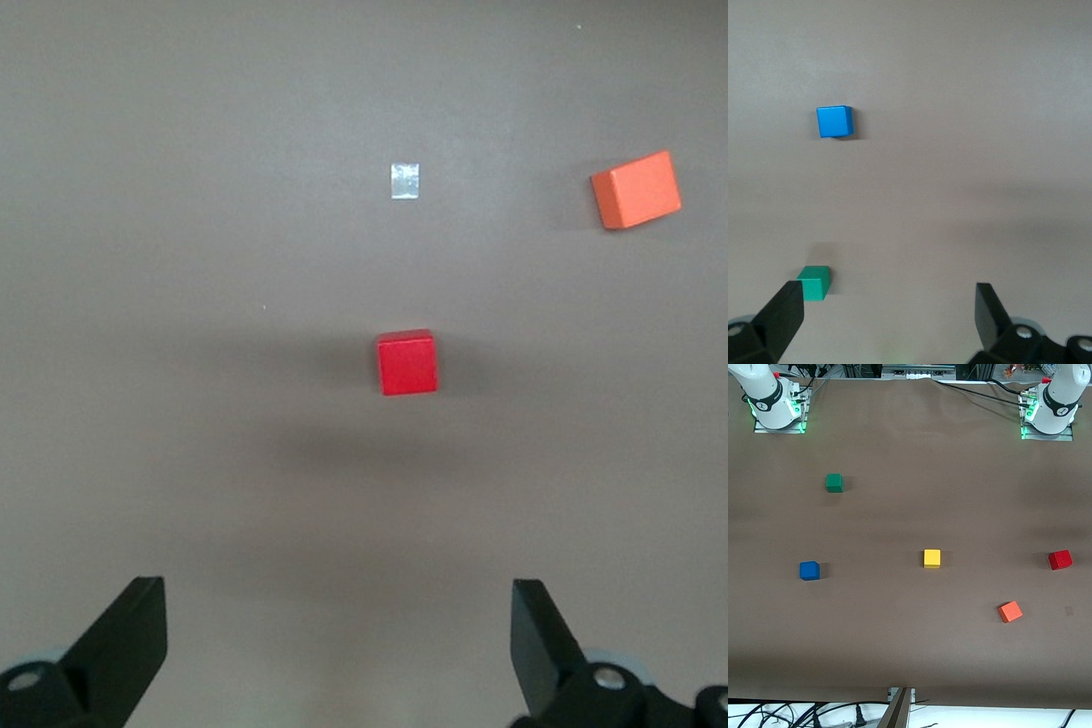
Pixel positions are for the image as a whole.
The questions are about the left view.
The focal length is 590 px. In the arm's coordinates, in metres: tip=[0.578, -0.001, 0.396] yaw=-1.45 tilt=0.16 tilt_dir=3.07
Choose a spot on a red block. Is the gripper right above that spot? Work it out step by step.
Red block: at (405, 361)
Where the gripper would land: (379, 338)
Gap right in the image ≈ 0.024 m
Gap up in the image ≈ -0.017 m
Image right, in the arm's axes = (cos(yaw), sin(yaw)) = (cos(-1.45), sin(-1.45)) = (0.121, -0.993)
Image up, in the arm's axes = (-sin(yaw), cos(yaw)) = (0.993, 0.121)
Move = gap right × image right + gap up × image up = 0.024 × (0.121, -0.993) + (-0.017) × (0.993, 0.121) = (-0.014, -0.026) m
New position = tip + move = (0.578, -0.001) + (-0.014, -0.026) = (0.564, -0.027) m
Distance to move = √((-0.014)² + (-0.026)²) = 0.030 m
Lined up (within 0.02 m)? 0.030 ≥ 0.02, so no
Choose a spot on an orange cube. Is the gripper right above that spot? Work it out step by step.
Orange cube: at (638, 192)
Where the gripper would land: (379, 338)
Gap right in the image ≈ 0.214 m
Gap up in the image ≈ 0.122 m
Image right, in the arm's axes = (cos(yaw), sin(yaw)) = (cos(-1.45), sin(-1.45)) = (0.121, -0.993)
Image up, in the arm's axes = (-sin(yaw), cos(yaw)) = (0.993, 0.121)
Move = gap right × image right + gap up × image up = 0.214 × (0.121, -0.993) + 0.122 × (0.993, 0.121) = (0.147, -0.198) m
New position = tip + move = (0.578, -0.001) + (0.147, -0.198) = (0.725, -0.199) m
Distance to move = √(0.147² + (-0.198)²) = 0.247 m
Lined up (within 0.02 m)? 0.247 ≥ 0.02, so no
